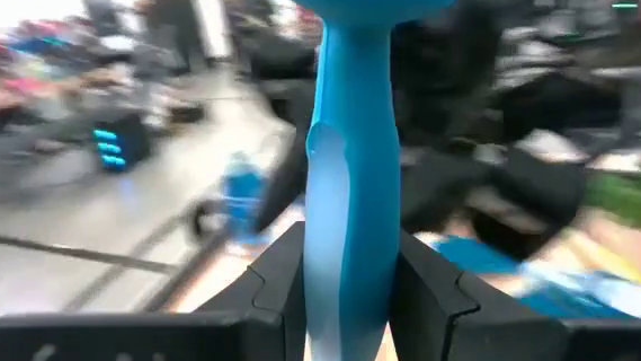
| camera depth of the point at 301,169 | 7 in |
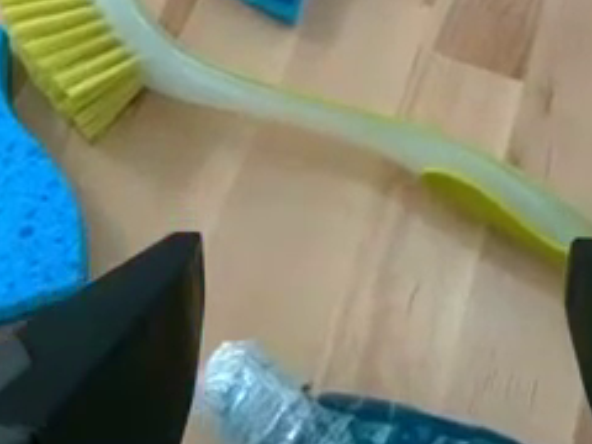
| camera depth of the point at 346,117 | 11 in |
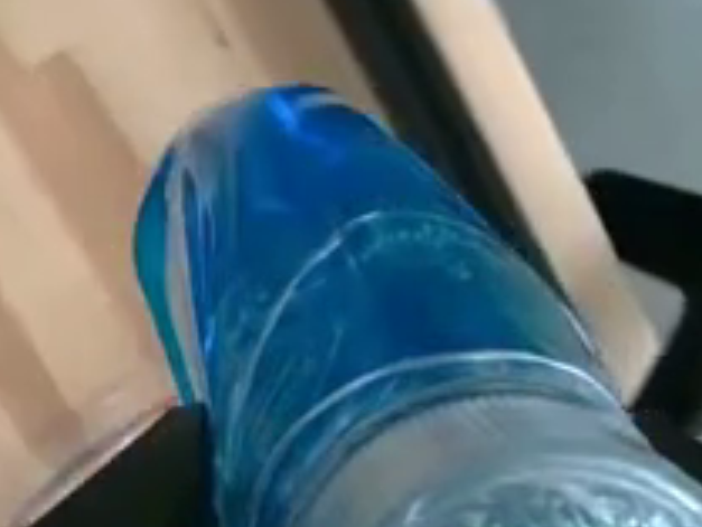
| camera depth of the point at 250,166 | 5 in |
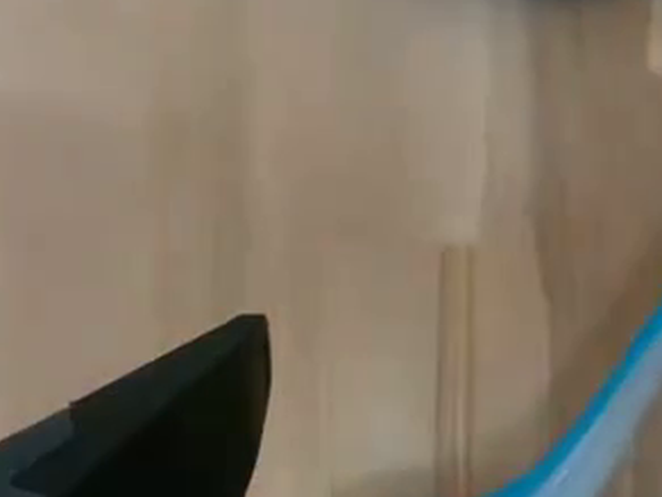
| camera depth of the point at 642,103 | 7 in |
